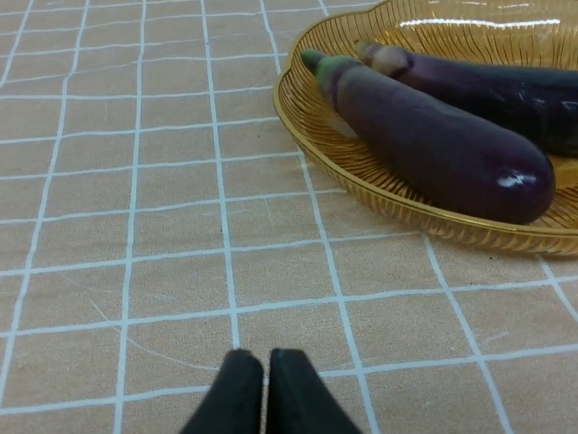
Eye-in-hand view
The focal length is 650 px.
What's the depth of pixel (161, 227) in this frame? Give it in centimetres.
approximately 32.1 centimetres

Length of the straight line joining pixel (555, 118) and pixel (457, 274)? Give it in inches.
approximately 3.9 inches

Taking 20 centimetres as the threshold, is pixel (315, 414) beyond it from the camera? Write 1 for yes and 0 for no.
0

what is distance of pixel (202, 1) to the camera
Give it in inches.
approximately 21.8 inches

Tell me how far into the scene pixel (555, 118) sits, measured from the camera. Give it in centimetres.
approximately 33.1 centimetres

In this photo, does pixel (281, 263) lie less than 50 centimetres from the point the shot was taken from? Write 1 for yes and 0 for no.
1

